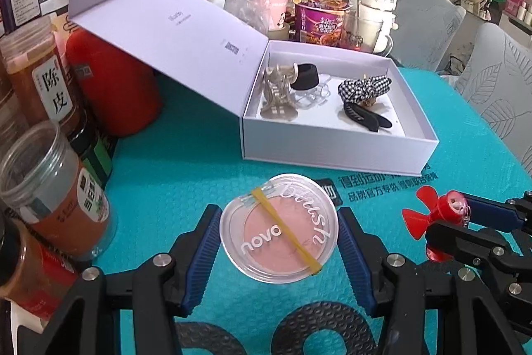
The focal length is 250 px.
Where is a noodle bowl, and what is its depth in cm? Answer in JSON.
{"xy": [321, 22], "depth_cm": 50.5}
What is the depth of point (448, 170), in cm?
29.2
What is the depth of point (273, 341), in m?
0.150
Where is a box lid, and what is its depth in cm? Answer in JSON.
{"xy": [166, 30], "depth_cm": 25.3}
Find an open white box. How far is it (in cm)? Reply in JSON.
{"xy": [339, 154], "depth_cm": 27.0}
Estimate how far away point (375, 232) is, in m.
0.225
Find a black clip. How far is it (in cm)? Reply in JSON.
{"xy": [364, 117], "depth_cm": 33.2}
